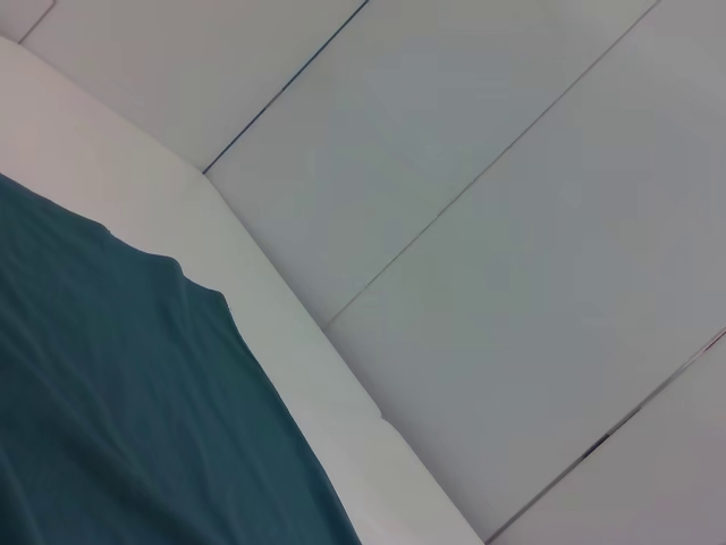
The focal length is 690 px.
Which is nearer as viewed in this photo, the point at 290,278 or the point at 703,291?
the point at 703,291

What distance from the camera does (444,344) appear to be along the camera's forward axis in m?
0.967

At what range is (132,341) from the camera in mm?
504

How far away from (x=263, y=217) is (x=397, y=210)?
0.247 metres

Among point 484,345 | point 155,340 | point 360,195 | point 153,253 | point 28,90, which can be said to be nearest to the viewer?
point 155,340

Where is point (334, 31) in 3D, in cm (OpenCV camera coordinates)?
(-3.7, -41.7, 117.9)

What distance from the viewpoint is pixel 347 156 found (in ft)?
3.670

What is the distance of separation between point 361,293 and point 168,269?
436 mm

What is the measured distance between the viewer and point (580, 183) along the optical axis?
935 millimetres

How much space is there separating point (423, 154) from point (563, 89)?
0.712ft

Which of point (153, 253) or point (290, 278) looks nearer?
point (153, 253)

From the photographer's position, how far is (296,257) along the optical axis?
111.7 cm

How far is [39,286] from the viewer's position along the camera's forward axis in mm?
460

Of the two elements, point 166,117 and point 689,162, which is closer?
point 689,162

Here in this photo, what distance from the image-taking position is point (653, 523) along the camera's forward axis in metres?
0.798

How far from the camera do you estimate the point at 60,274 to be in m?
0.497

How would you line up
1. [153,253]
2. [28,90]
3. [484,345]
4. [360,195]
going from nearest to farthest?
[153,253] < [28,90] < [484,345] < [360,195]

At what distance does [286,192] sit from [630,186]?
53.6 centimetres

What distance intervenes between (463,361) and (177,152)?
23.40 inches

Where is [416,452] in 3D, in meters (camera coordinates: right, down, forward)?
(0.083, 0.239, 0.943)

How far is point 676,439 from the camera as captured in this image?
2.656 feet

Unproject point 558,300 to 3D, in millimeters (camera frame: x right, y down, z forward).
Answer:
(266, 30, 910)

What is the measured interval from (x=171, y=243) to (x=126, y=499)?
450mm
